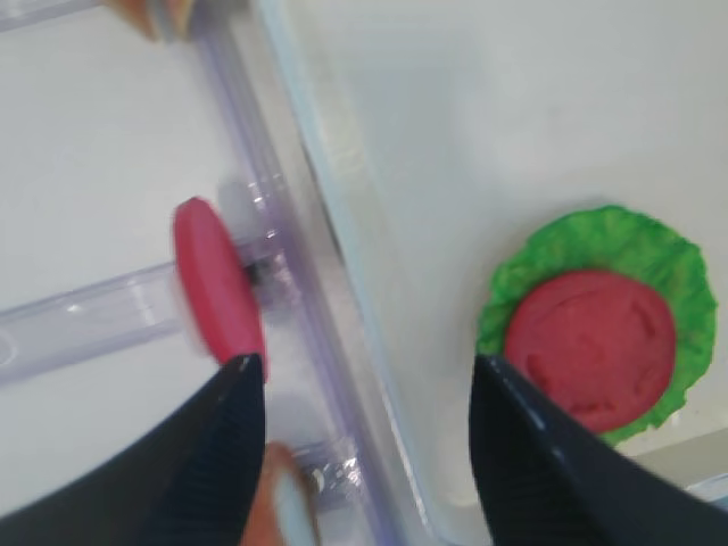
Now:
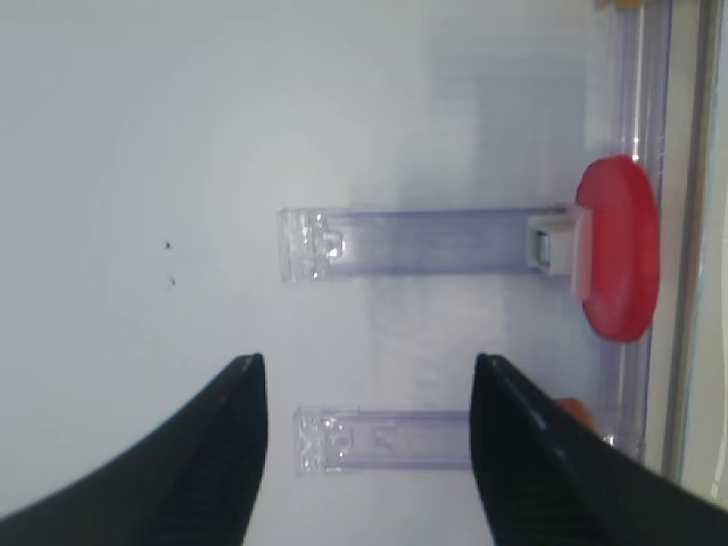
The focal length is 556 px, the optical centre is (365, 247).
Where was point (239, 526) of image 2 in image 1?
on the gripper
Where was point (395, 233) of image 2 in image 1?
[54, 322]
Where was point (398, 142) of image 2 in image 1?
[21, 225]
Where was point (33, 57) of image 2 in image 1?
out of view
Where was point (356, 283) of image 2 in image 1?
[31, 386]
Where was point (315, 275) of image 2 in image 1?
out of view
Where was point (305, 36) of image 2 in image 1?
out of view
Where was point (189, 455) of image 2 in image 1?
on the gripper
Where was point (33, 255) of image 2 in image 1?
out of view
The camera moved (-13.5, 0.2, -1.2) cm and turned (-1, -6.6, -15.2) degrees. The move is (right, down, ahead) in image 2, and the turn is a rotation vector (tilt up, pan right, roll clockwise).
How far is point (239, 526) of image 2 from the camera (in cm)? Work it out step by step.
In image 1: it moves with the camera, so can't triangulate
Estimated depth ~ 10.0 cm
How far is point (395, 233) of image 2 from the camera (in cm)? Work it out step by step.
In image 1: (54, 322)
Lens distortion: small
Without the rotation = (54, 322) rotated by (1, 6.6, 15.2) degrees = (126, 237)
Parallax in x = 126 - 395 = -269 px
Pixels from centre = 126 - 365 = -239 px
Depth = (focal length * move right - pixels from centre * move ahead) / parallax = (556 * (-13.5) - (-239) * (-1.2)) / (-269) = (-7506 - 286.8) / (-269) = -7792.8 / (-269) = 29.0 cm
